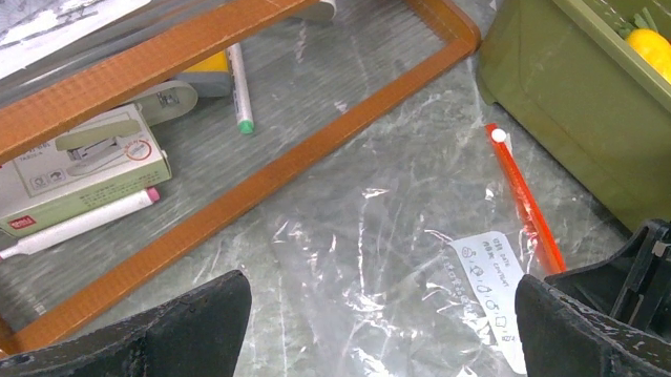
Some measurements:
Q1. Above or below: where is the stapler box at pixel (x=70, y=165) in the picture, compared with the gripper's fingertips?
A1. Above.

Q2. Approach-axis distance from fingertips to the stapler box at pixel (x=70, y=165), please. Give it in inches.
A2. 5.8

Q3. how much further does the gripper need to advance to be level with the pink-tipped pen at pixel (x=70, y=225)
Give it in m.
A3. 0.121

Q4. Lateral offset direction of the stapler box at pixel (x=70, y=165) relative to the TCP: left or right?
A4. left

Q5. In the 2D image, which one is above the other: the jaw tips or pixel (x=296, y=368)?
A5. The jaw tips.

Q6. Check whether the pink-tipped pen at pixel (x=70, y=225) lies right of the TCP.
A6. No.

